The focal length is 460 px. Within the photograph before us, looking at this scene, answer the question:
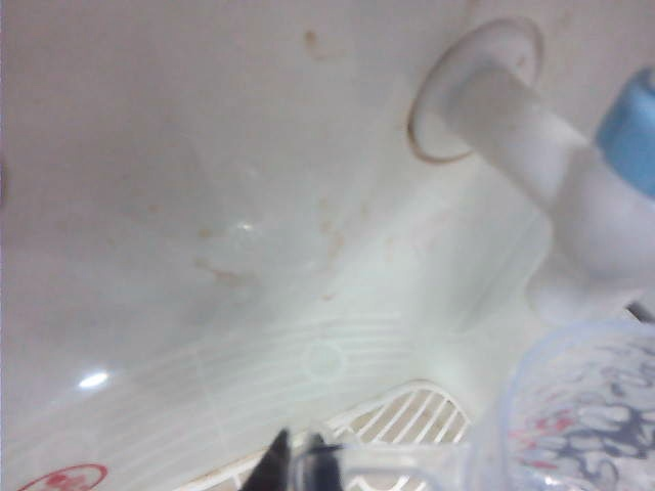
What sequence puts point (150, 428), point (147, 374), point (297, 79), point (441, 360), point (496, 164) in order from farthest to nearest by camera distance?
point (441, 360), point (150, 428), point (147, 374), point (496, 164), point (297, 79)

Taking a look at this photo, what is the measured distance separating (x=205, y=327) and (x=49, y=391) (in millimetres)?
34

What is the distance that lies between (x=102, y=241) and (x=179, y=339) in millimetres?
39

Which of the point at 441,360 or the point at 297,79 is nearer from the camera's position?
the point at 297,79

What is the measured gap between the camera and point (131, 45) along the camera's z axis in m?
0.057

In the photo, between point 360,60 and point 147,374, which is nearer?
point 360,60

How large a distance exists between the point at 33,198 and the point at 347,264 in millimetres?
74

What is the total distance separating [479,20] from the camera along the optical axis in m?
0.081

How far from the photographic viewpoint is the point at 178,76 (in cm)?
6.3

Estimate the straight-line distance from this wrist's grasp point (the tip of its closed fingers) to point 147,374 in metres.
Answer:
0.042

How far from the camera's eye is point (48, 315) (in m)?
0.083

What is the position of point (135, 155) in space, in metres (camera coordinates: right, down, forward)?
(-0.029, -0.013, 0.068)

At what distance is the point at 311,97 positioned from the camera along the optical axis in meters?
0.076

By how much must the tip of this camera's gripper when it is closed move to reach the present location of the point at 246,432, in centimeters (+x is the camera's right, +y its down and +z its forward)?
(-2.6, 3.4, 8.7)

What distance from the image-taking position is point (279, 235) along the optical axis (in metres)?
0.099

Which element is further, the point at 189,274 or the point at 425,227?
the point at 425,227

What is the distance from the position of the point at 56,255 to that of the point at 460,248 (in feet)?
0.372

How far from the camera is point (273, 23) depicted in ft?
0.210

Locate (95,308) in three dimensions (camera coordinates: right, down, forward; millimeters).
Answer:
(-45, 11, 88)

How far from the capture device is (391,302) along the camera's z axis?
0.157m

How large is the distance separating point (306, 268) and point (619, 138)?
0.230ft

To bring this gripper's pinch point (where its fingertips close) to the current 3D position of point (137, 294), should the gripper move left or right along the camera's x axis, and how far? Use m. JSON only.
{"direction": "left", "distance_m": 0.029}

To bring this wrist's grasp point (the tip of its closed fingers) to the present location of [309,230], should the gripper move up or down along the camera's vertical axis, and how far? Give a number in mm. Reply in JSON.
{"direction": "up", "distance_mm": 42}

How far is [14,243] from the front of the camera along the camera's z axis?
6.9cm

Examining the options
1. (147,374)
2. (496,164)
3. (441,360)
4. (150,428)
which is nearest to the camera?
(496,164)

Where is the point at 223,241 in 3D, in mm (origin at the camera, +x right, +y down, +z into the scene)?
(-22, -1, 91)
